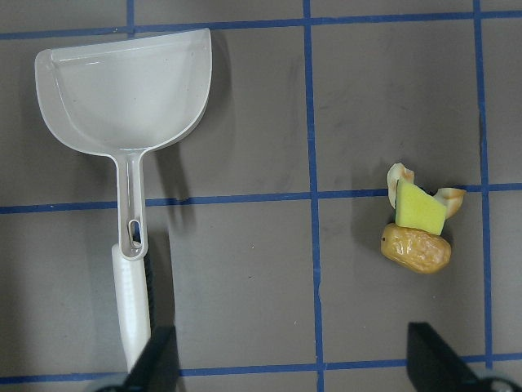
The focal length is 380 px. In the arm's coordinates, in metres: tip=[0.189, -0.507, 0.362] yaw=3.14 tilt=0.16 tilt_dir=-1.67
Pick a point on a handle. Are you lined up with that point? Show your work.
Handle: at (131, 195)
Spot straight below the gripper: (270, 252)
Error right in the image ≈ -0.163 m
Error up in the image ≈ 0.079 m
Image right, in the arm's axes = (cos(yaw), sin(yaw)) = (cos(3.14), sin(3.14)) = (-1.000, 0.002)
Image up, in the arm's axes = (-sin(yaw), cos(yaw)) = (-0.002, -1.000)
Move = error right * image right + error up * image up = -0.163 * (-1.000, 0.002) + 0.079 * (-0.002, -1.000) = (0.163, -0.079) m
New position = tip + move = (0.189, -0.507) + (0.163, -0.079) = (0.352, -0.586) m
Distance to move = sqrt(0.163^2 + (-0.079)^2) = 0.181 m
Lined up (within 0.02 m)? 0.181 >= 0.02, so no
